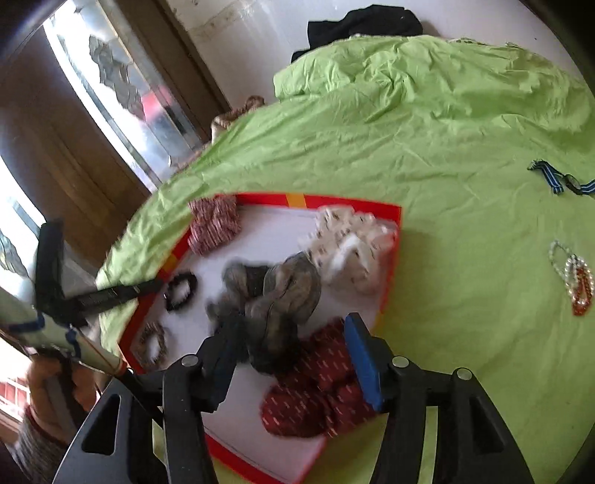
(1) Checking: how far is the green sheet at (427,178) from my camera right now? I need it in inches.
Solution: ~9.5 in
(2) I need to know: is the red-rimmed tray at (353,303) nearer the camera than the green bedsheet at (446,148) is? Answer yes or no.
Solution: yes
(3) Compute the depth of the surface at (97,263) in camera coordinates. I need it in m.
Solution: ~0.699 m
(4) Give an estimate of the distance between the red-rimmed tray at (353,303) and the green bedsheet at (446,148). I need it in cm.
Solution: ~28.0 cm
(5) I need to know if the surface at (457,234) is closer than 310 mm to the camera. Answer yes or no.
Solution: yes
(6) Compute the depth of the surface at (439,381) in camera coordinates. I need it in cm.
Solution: ~6.5 cm
